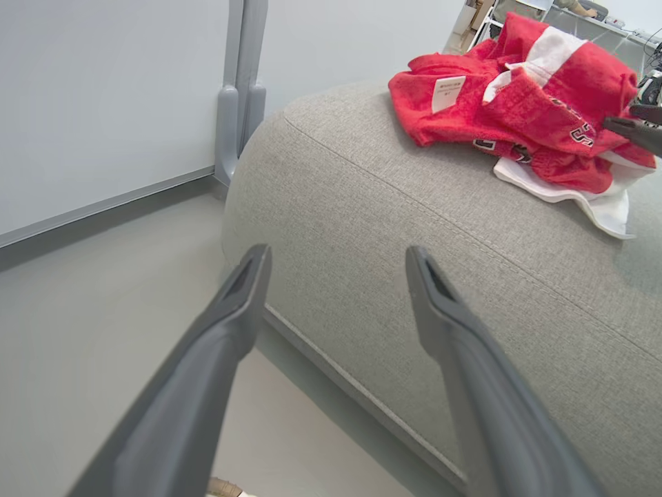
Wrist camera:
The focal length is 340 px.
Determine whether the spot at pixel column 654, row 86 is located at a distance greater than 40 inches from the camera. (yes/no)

Yes

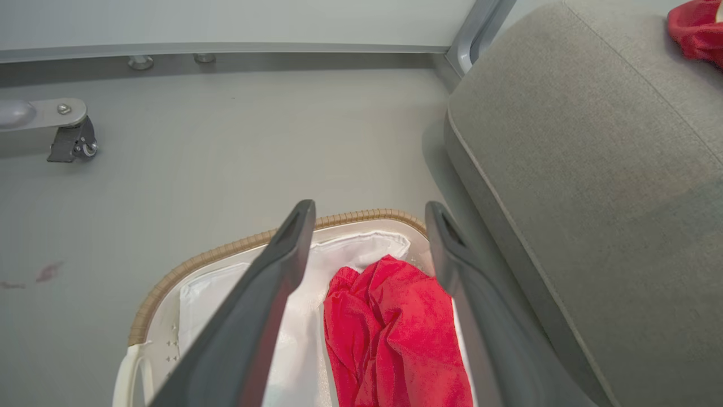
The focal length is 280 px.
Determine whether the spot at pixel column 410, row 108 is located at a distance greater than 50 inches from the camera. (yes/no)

No

